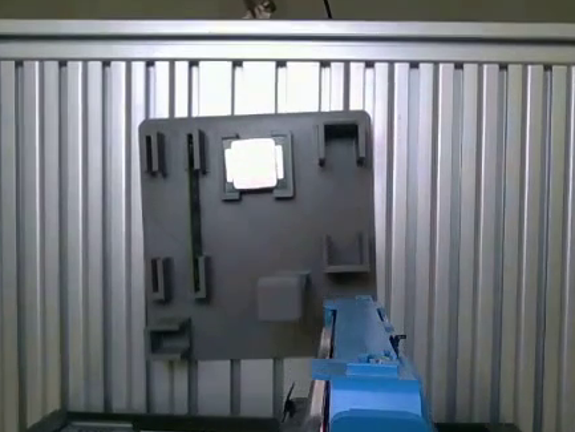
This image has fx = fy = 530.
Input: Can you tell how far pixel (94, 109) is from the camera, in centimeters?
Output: Approx. 48.8 centimeters
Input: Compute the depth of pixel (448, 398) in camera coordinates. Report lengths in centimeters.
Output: Approx. 45.6 centimeters
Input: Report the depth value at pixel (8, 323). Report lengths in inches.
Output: Approx. 18.9 inches
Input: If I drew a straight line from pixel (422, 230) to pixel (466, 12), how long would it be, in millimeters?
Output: Approx. 1012 millimeters
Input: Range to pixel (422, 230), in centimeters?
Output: Approx. 46.5 centimeters
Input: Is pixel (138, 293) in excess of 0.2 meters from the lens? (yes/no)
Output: Yes
